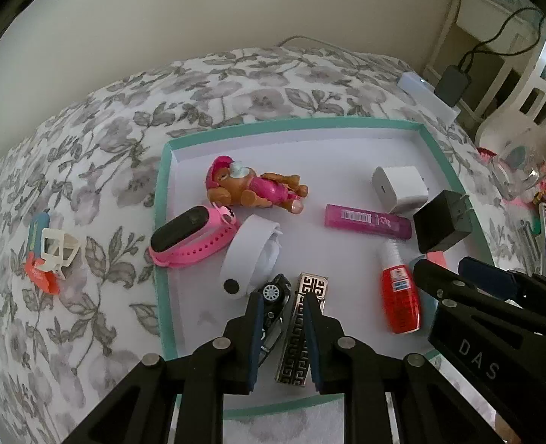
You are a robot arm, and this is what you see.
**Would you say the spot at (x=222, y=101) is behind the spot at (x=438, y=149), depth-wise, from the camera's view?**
Yes

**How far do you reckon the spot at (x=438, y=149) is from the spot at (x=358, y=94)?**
~14.0 centimetres

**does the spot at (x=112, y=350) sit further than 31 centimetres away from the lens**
No

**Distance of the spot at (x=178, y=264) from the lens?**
~15.7 centimetres

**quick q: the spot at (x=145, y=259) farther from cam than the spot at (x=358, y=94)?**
No

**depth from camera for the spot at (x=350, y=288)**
~16.7 centimetres

